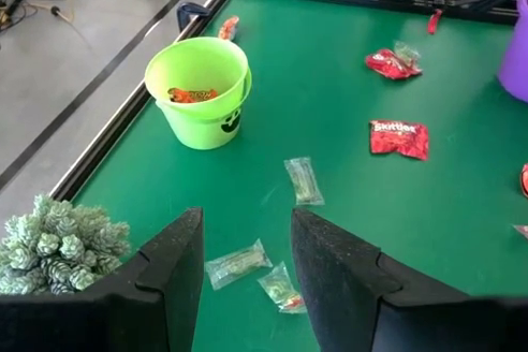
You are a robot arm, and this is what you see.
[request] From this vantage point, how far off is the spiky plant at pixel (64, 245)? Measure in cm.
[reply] 32.5 cm.
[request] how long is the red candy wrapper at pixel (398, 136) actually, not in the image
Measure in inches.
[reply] 3.2 in.
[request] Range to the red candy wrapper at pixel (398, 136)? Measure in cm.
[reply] 50.9 cm.
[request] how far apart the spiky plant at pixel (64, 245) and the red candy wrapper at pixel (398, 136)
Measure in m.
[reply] 0.464 m.
